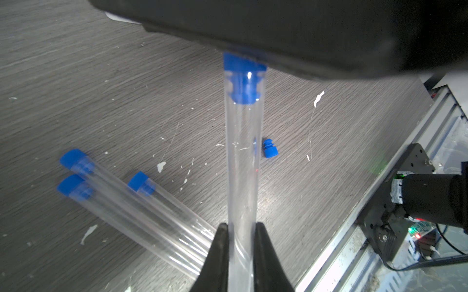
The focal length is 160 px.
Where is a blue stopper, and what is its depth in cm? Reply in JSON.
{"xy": [270, 150], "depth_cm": 19.9}
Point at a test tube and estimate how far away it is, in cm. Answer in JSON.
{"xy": [124, 217], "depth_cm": 14.9}
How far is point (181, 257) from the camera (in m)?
0.159
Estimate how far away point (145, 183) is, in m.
0.152
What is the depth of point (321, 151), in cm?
23.8
